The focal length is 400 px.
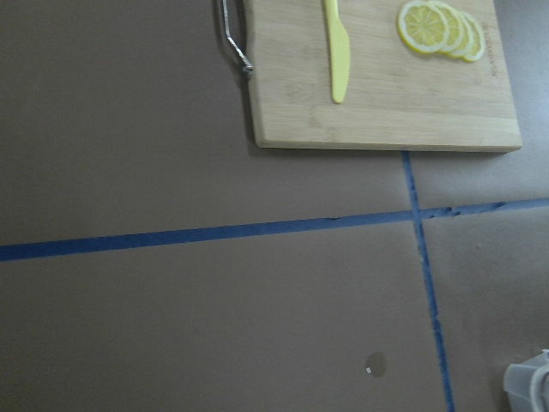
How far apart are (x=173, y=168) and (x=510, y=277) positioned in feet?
1.265

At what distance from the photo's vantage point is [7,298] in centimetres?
25.2

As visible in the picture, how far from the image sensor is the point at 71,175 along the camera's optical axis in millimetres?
278

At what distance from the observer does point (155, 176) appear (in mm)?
302

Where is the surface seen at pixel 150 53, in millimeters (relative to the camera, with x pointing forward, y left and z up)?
(315, 98, 122)

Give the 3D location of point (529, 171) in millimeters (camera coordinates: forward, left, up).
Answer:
(489, -313, 46)

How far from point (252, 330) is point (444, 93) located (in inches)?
12.38

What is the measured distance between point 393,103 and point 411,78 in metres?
0.040

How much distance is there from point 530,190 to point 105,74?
0.482m

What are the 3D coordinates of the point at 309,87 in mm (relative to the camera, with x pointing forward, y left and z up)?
(355, -31, 108)

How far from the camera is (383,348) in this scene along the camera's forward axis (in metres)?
0.363

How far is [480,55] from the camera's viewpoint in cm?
45.6

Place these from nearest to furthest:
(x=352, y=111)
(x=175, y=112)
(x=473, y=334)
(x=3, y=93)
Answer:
1. (x=3, y=93)
2. (x=175, y=112)
3. (x=352, y=111)
4. (x=473, y=334)

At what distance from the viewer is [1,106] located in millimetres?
266

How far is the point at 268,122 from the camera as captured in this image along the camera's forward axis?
334mm

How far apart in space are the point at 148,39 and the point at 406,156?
26.5 cm

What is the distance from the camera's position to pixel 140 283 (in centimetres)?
28.6

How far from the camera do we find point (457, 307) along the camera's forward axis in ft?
1.336

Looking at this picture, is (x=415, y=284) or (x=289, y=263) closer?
(x=289, y=263)

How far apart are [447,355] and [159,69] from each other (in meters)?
0.373

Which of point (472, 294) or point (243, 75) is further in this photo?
point (472, 294)

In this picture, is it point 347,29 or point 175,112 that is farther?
point 347,29

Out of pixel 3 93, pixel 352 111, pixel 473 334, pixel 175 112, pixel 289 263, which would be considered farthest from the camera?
pixel 473 334
